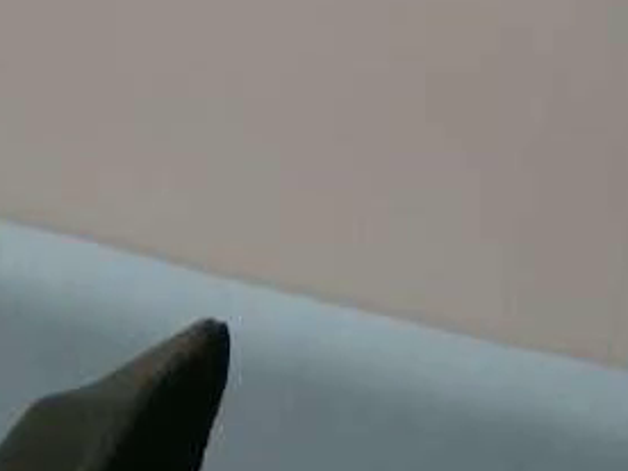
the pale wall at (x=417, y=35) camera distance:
72.5 centimetres
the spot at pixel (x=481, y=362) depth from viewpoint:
67.1 centimetres
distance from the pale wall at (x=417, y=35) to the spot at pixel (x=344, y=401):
27.2 centimetres
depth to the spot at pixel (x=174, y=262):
82.8 centimetres
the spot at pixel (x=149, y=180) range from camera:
83.1 centimetres
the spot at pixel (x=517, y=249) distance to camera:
71.9 centimetres
